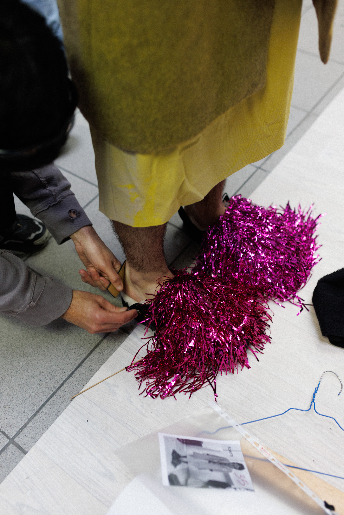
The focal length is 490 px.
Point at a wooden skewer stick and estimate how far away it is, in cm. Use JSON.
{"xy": [103, 380], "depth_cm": 99.1}
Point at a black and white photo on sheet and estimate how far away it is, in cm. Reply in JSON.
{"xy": [203, 463], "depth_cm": 84.6}
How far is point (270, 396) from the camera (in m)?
0.957
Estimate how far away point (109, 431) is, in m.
0.925
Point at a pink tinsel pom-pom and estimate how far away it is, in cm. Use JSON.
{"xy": [199, 333], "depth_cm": 97.1}
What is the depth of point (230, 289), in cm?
103.0
